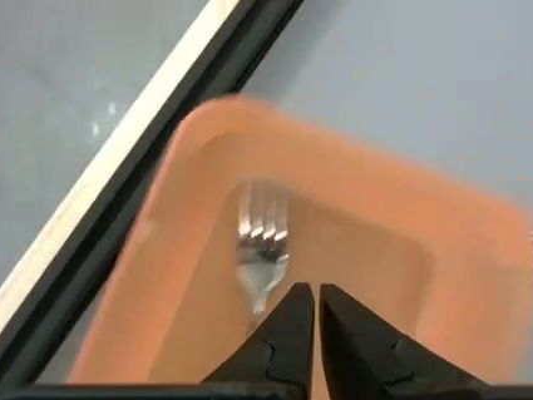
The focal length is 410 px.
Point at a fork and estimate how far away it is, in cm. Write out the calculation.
Pixel: (263, 255)
Edges: (237, 258), (287, 258)
Apparent size = 287 - 237 = 50 px
Physical size ~ 2.3 cm
Distance from the camera = focal length * physical size / apparent size = 410 * 2.3 / 50 = 18.9 cm
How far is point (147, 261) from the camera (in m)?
0.151
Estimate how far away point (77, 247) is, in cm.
18.0
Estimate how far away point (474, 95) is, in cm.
20.0
